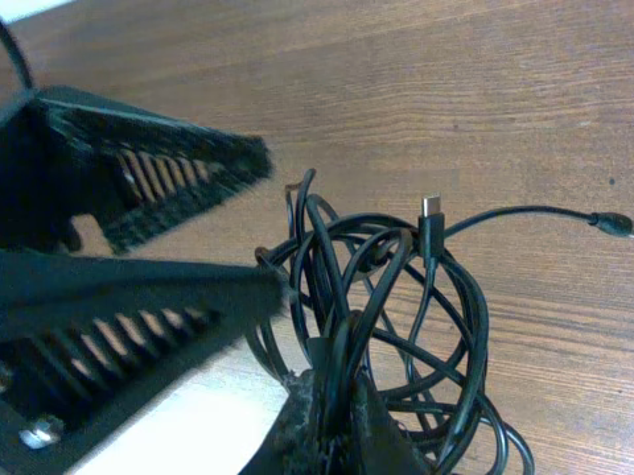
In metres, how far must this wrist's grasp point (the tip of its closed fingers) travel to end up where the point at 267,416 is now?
0.366

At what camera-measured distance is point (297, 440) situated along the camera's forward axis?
0.063 meters

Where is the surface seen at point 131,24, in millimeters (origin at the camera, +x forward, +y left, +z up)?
(590, 249, 288)

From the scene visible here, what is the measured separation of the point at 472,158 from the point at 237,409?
336 millimetres

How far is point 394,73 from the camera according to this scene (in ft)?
1.286

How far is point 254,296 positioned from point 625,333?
30.0cm

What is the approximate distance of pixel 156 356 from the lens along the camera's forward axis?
0.331 feet

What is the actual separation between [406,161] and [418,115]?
42 mm

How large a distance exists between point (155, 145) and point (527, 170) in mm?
284

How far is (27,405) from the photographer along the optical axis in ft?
0.305

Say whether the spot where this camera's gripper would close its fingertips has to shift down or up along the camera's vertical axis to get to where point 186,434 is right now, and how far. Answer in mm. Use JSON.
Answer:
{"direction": "down", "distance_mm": 182}

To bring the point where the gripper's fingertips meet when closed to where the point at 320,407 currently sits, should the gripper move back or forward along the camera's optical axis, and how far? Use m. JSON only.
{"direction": "back", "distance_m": 0.020}

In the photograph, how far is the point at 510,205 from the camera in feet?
1.088

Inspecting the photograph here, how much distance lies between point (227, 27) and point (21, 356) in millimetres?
496

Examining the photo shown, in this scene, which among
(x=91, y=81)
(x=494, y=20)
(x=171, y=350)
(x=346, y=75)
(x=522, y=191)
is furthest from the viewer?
(x=91, y=81)

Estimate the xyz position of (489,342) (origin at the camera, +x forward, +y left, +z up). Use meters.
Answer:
(0.334, -0.138, -0.084)

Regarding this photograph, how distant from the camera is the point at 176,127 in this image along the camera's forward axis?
0.150m

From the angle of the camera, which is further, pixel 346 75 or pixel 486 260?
pixel 346 75

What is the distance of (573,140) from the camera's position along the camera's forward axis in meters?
0.313

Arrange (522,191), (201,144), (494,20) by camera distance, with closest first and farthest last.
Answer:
(201,144) < (522,191) < (494,20)

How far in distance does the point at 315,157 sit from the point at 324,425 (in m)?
0.372

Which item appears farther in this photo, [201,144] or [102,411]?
[201,144]

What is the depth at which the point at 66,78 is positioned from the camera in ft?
2.148

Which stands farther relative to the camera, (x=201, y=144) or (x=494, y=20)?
(x=494, y=20)

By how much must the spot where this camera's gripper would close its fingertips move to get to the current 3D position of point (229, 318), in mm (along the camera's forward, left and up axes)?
(8, 26, 15)

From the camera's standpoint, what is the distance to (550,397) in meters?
0.306

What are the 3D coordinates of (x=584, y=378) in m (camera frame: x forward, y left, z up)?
(0.296, -0.193, -0.102)
